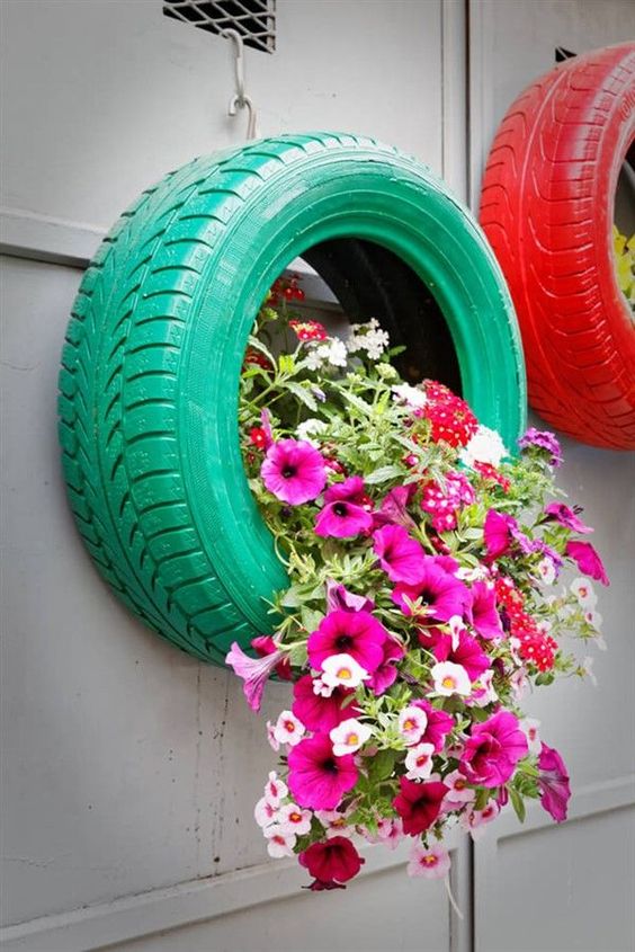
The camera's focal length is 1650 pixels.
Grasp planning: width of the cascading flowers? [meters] 0.39
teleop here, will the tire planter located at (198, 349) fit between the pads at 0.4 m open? Nope
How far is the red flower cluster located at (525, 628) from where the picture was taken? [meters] 1.72
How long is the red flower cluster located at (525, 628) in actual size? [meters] 0.11
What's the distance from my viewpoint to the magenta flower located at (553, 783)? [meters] 1.74
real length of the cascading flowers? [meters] 0.57
